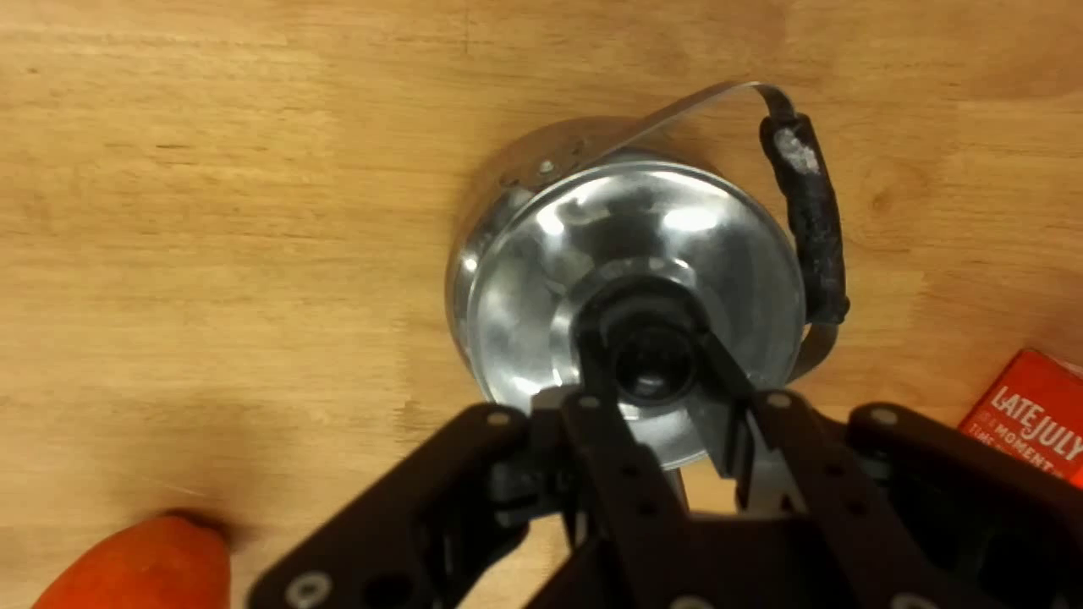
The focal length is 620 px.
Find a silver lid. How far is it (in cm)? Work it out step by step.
Location: (645, 216)
Endpoints: (450, 296), (797, 262)
Size in the image = sqrt((797 - 450)^2 + (296 - 262)^2) = 349 px
Physical size: about 9.9 cm
Depth = focal length * physical size / size in the image = 620 * 9.9 / 349 = 17.6 cm
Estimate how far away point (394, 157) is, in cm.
24.6
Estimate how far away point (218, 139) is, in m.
0.237
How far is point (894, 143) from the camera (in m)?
0.261
